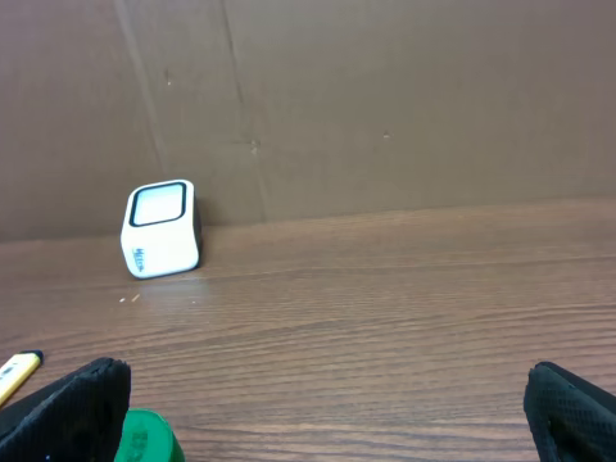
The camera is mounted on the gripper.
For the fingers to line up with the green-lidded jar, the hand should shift 9.0 centimeters to the left.
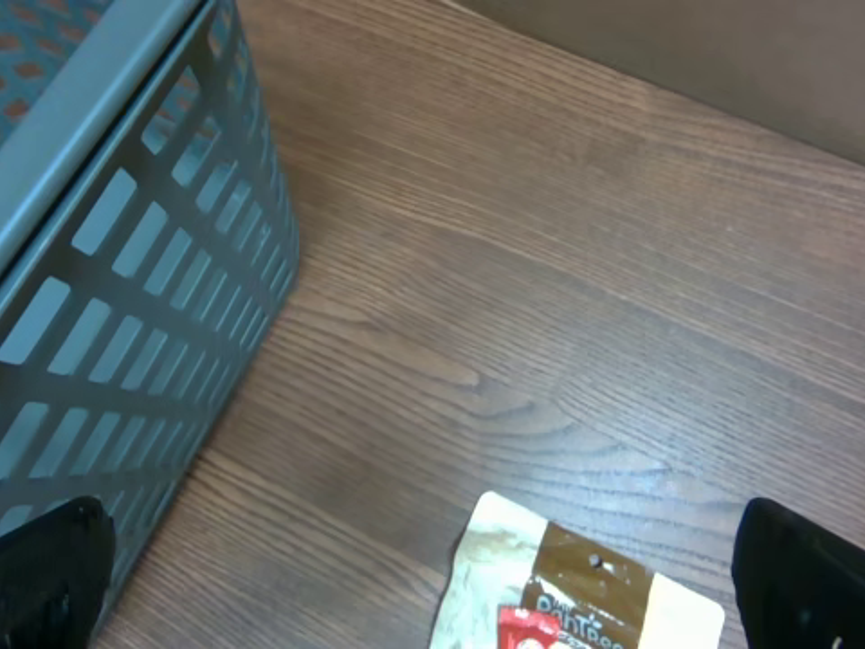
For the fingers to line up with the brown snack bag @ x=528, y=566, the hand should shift 6.7 centimeters to the right.
